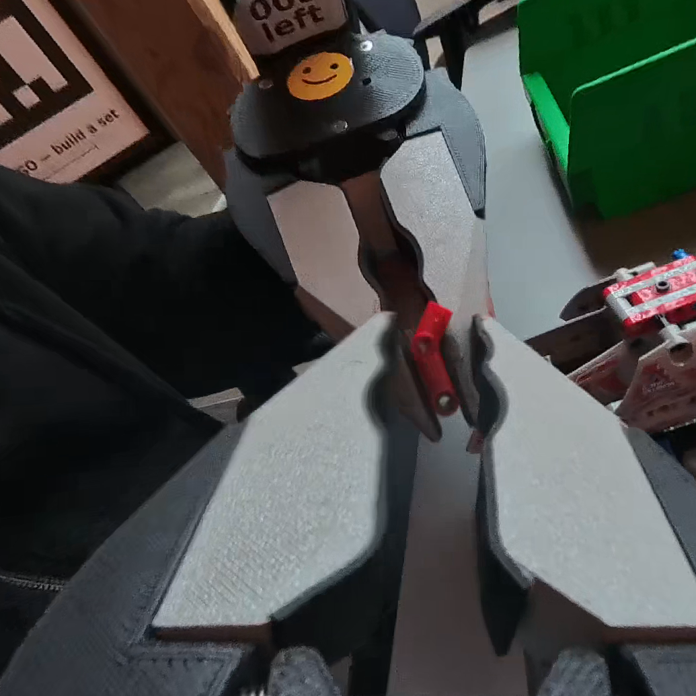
Is point 340,587 set back farther from the camera than point 644,268? Write 1 for yes and 0 for no.
=> 0
How far off is point 240,306 from point 541,538 in metres? No need to be exact. Digits only.
=> 0.36
Say which is nearer to the lens: point 240,306 or point 523,395.
=> point 523,395
Tell me if point 338,222 is nearer to the camera than 0.3 metres. Write 1 for yes and 0 for no.
=> 1
